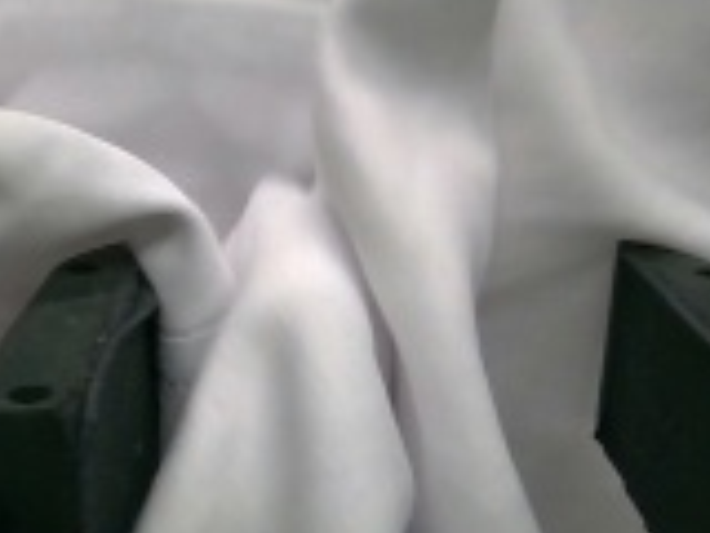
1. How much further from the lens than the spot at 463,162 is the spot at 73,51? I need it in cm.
2.4cm.
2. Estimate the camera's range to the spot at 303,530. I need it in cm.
7.7cm.
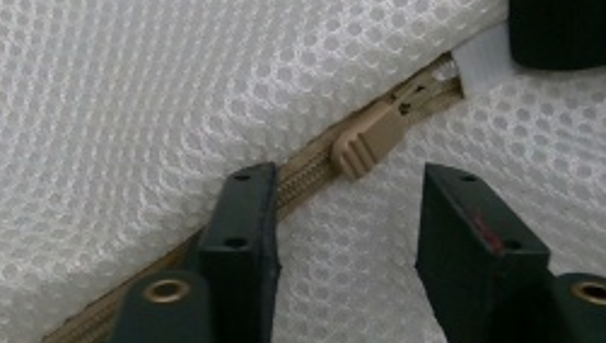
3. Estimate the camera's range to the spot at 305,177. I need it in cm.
11.9cm.
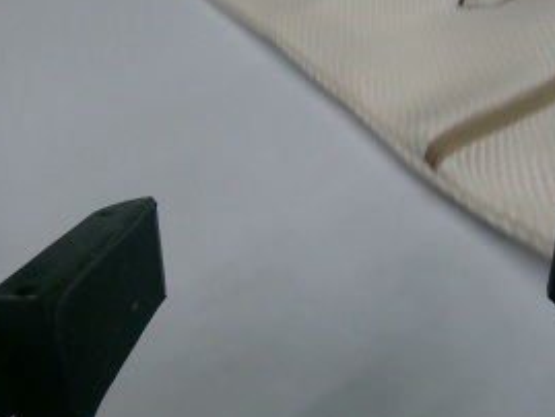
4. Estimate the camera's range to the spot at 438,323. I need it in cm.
13.5cm.
